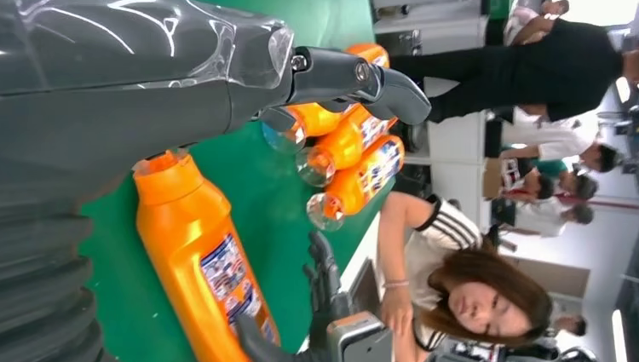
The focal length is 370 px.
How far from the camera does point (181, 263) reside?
313 millimetres

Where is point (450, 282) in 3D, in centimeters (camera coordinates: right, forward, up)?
(34.7, 96.0, -26.9)

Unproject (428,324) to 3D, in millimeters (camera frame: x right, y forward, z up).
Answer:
(307, 1014, -401)

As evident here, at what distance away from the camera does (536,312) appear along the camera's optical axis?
0.873m

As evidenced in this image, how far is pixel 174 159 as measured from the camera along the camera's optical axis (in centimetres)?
30.0

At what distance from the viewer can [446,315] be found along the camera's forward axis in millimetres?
998

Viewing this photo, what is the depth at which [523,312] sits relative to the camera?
0.879 m

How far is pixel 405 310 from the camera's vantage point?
0.873 meters

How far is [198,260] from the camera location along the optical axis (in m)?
0.319

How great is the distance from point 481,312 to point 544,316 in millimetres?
146

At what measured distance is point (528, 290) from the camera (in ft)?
2.902

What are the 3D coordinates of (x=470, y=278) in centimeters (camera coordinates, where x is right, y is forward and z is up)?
(39.0, 93.1, -25.2)

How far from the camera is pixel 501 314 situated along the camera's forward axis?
900mm
